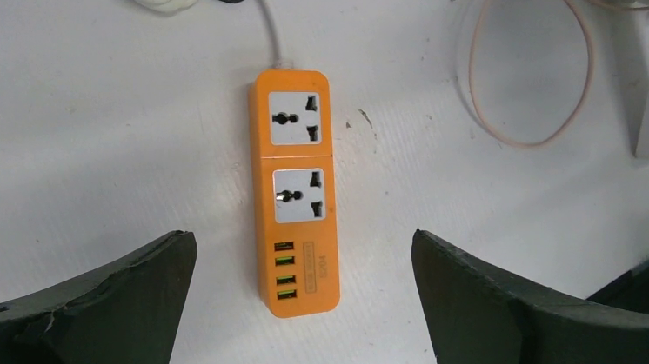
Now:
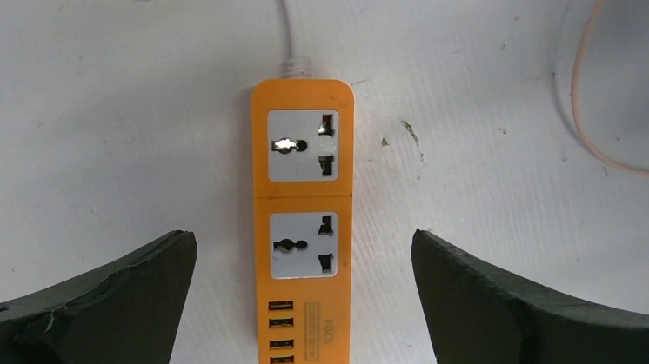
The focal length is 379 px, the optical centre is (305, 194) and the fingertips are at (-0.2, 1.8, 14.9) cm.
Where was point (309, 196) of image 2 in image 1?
[302, 156]
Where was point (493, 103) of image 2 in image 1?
[420, 98]
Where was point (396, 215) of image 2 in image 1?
[361, 180]
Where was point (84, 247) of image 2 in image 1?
[106, 217]
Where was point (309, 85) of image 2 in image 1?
[297, 74]
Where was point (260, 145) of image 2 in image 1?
[264, 117]
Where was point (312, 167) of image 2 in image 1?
[303, 134]
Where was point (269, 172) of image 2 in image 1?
[271, 138]
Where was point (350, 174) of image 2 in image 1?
[330, 140]
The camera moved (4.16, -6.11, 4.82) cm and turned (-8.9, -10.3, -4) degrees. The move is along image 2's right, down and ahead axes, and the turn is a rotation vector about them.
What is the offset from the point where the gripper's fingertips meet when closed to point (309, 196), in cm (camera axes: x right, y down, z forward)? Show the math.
Match in image 1: (302, 156)
Lens distortion: small
With the camera's turn undone = (302, 156) rotated by (8.9, 10.3, 4) degrees = (377, 96)
Parallax in y = 96 - 196 = -100 px
Pixels from centre = 96 - 194 = -98 px
Depth = (focal length · move down - pixels from centre · move ahead) / parallax = (379 · (-6.11) - (-98) · 4.82) / (-100) = (-2315.69 - (-472.36)) / (-100) = -1843.33 / (-100) = 18.4 cm
Right of the camera = (x - centre x) · depth / focal length = (309 - 305) · 18.4 / 379 = 0.2 cm
Down from the camera = (y - centre y) · depth / focal length = (196 - 194) · 18.4 / 379 = 0.1 cm
From the fingertips = (right, down, depth) - fingertips = (0.2, 0.1, 18.4) - (-0.2, 1.8, 14.9) = (0.4, -1.7, 3.5) cm
Between the fingers? no
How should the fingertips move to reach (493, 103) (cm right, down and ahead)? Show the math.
Match in image 1: (420, 98)
Lens distortion: small
With the camera's turn undone = (420, 98) rotated by (8.9, 10.3, 4) degrees = (518, 34)
Parallax in y = 34 - 103 = -69 px
Pixels from centre = 34 - 194 = -160 px
Depth = (focal length · move down - pixels from centre · move ahead) / parallax = (379 · (-6.11) - (-160) · 4.82) / (-69) = (-2315.69 - (-771.2)) / (-69) = -1544.49 / (-69) = 22.4 cm
Right of the camera = (x - centre x) · depth / focal length = (493 - 305) · 22.4 / 379 = 11.1 cm
Down from the camera = (y - centre y) · depth / focal length = (103 - 194) · 22.4 / 379 = -5.4 cm
From the fingertips = (right, down, depth) - fingertips = (11.1, -5.4, 22.4) - (-0.2, 1.8, 14.9) = (11.3, -7.2, 7.5) cm
Between the fingers? no
